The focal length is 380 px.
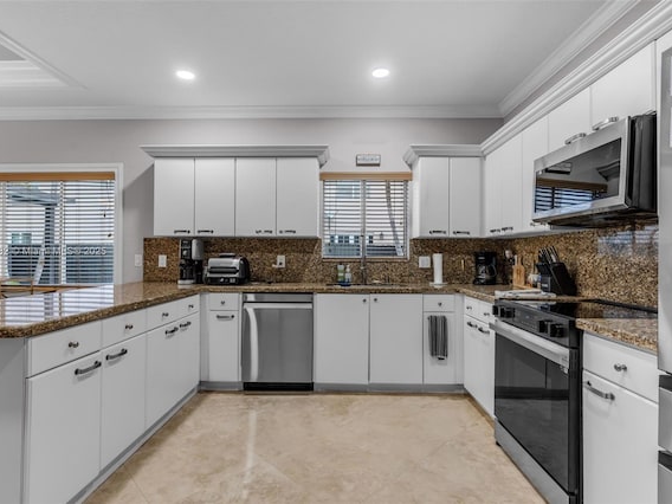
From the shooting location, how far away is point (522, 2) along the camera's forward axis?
2283 mm

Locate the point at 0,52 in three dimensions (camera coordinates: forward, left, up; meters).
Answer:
(3.16, 2.81, 1.67)

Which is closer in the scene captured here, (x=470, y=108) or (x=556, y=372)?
(x=556, y=372)

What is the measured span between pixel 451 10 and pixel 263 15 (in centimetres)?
118

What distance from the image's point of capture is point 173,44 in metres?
2.74

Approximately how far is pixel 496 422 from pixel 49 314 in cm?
256

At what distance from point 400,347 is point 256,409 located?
1.30 metres

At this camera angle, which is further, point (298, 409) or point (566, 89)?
point (298, 409)

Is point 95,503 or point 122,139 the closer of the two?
point 95,503

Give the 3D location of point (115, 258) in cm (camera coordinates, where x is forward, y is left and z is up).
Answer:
(398, 233, -7)

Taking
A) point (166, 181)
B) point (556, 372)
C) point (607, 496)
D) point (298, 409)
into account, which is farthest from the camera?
point (166, 181)

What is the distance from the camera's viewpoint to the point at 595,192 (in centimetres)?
191

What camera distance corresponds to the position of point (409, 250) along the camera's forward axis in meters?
3.95

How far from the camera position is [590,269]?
2544 millimetres

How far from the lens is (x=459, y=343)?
3.27 meters

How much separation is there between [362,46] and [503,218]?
1.77 meters

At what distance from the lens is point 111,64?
3041mm

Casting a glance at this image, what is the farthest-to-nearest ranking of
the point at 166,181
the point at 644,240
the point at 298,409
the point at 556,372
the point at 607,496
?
the point at 166,181, the point at 298,409, the point at 644,240, the point at 556,372, the point at 607,496

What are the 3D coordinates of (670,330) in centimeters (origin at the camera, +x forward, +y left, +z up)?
(115, -101, -24)

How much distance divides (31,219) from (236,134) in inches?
93.6

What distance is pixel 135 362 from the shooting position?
7.26 ft

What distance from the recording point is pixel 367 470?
215 cm

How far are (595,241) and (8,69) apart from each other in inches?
196
